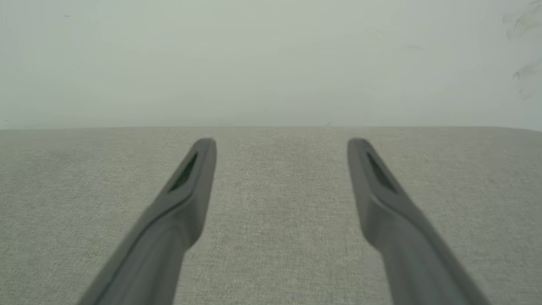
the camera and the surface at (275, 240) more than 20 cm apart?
yes
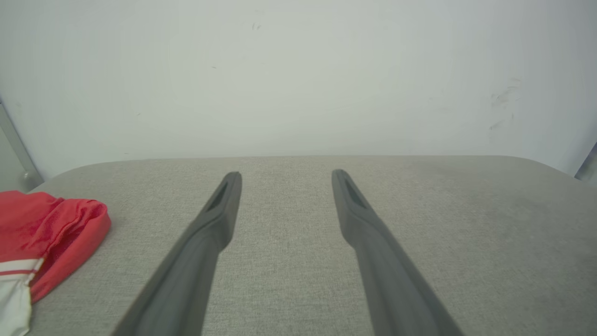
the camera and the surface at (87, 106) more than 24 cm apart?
yes
